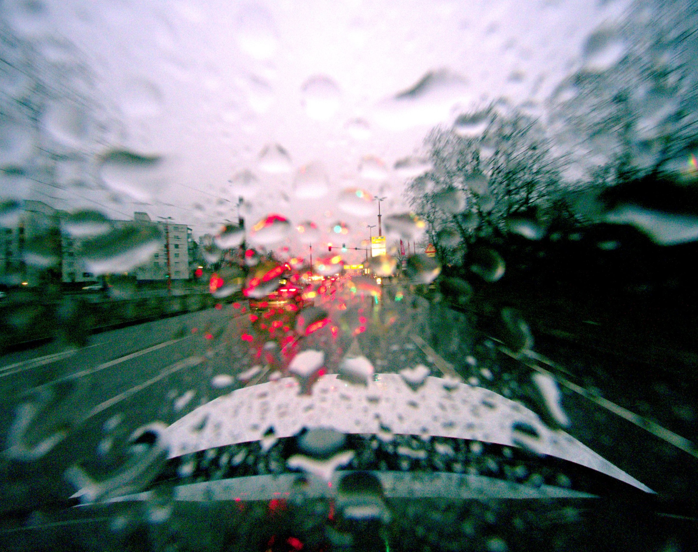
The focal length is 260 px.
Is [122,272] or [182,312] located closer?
[182,312]

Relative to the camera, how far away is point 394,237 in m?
37.7

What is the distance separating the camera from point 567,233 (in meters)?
14.5

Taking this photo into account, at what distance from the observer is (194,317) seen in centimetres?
998

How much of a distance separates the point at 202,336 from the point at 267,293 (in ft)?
8.04

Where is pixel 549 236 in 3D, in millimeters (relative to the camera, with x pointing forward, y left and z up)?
(14730, -11028, 2122)

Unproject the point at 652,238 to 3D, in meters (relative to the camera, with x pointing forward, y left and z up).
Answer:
(10.53, -12.05, 1.41)

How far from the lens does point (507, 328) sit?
25.1 ft

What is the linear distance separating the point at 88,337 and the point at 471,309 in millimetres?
12332

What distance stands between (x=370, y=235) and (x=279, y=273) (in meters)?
30.2

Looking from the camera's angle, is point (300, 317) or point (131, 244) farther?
point (131, 244)

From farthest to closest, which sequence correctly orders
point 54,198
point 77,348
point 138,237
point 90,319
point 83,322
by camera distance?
1. point 138,237
2. point 90,319
3. point 83,322
4. point 54,198
5. point 77,348

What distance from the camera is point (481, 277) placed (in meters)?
17.7

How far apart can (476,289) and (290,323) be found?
1278cm

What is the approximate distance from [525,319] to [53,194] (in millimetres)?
13860

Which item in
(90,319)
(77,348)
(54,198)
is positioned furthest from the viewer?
(90,319)

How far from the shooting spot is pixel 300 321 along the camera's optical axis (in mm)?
8742

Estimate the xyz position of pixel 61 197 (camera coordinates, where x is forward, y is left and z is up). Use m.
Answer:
(7.34, 8.22, 2.15)

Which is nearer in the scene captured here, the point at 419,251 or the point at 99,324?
the point at 99,324

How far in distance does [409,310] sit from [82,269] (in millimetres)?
88621

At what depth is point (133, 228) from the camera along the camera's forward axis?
77.0m

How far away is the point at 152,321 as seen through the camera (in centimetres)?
925

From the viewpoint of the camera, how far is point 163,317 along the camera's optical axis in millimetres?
10039
